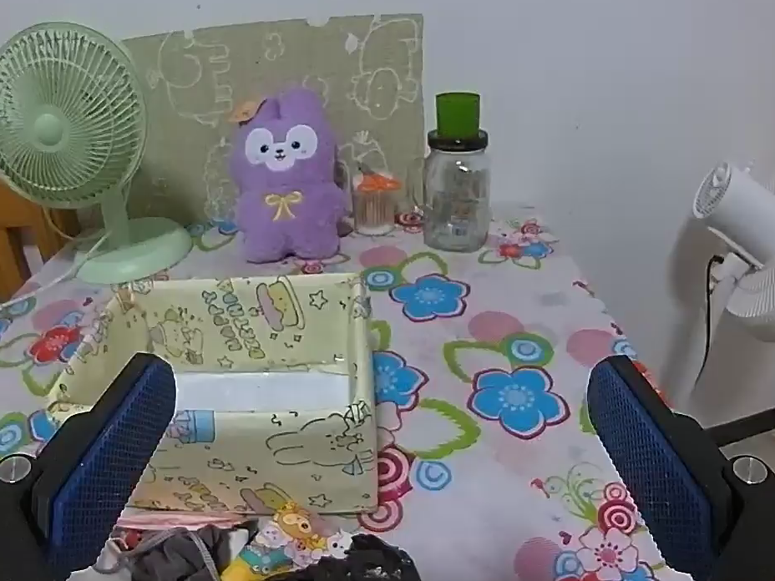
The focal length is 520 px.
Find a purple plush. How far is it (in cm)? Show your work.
Pixel: (284, 157)
Endpoints: (234, 180), (333, 170)
Apparent size = sqrt((333 - 234)**2 + (180 - 170)**2) = 100 px
Actual size ~ 12.5 cm
Depth = focal length * actual size / apparent size = 520 * 12.5 / 100 = 65.0 cm
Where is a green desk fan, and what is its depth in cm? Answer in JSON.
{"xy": [61, 115], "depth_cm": 45.2}
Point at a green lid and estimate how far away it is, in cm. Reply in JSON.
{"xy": [456, 108], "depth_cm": 56.5}
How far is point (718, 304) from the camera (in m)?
0.645
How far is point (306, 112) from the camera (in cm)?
64.7
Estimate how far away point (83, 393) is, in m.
0.276
